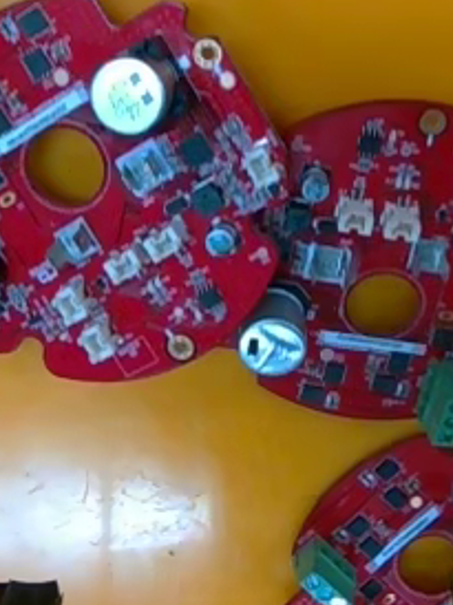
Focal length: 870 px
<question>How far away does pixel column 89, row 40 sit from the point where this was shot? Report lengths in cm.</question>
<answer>18.6</answer>
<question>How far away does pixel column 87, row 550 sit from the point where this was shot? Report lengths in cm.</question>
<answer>25.6</answer>
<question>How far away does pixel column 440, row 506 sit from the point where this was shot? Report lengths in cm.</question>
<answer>24.9</answer>
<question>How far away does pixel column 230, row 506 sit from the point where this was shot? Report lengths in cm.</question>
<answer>25.2</answer>
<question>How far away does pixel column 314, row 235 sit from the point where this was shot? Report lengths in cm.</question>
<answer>20.9</answer>
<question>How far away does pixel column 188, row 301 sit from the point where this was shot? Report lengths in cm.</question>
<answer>20.7</answer>
